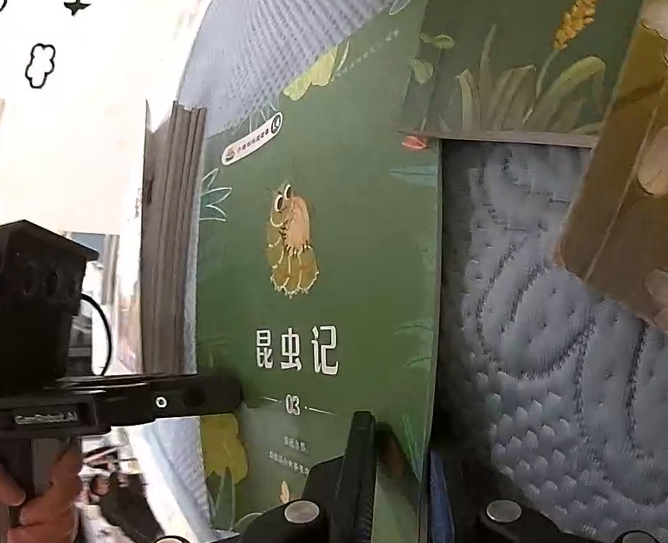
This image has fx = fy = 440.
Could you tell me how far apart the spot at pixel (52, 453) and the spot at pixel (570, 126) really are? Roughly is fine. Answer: 11 in
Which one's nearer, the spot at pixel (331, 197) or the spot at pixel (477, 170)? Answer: the spot at pixel (477, 170)
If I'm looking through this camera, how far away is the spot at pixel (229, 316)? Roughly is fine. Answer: 8 in
